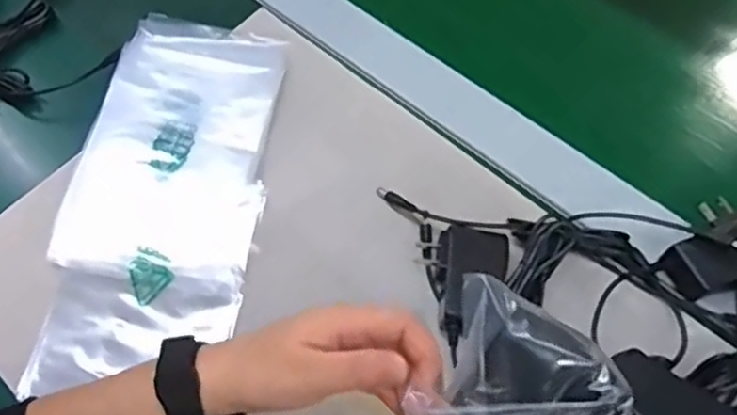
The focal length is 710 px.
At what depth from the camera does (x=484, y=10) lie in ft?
2.753

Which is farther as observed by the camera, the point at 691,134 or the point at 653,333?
the point at 691,134

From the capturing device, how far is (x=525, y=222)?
510 millimetres

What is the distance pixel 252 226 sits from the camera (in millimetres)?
512

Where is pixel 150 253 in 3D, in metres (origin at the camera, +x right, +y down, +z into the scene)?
(-0.160, 0.034, 0.499)

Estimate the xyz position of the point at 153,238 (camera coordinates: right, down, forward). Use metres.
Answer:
(-0.159, 0.023, 0.504)

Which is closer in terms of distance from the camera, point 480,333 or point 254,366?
point 480,333

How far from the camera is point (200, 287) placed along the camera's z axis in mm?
494

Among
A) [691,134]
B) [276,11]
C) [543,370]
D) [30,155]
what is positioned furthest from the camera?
[691,134]

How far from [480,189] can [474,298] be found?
0.186m

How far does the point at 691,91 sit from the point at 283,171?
49.5 cm

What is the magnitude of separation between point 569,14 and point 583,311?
450 mm

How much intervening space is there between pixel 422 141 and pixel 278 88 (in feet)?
0.414

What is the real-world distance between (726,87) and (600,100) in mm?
118

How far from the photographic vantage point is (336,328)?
37.5 cm

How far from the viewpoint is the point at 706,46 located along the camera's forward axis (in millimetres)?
807

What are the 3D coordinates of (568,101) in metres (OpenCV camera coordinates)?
(0.224, -0.122, 0.850)

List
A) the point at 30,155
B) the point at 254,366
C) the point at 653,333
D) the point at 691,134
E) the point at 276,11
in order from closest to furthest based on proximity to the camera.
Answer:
the point at 254,366 → the point at 653,333 → the point at 30,155 → the point at 276,11 → the point at 691,134

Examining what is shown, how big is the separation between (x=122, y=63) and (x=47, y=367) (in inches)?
10.10

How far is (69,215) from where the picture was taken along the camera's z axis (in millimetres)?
505

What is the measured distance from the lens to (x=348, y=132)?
541 millimetres

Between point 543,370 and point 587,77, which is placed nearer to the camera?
point 543,370

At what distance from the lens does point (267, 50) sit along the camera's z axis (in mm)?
593
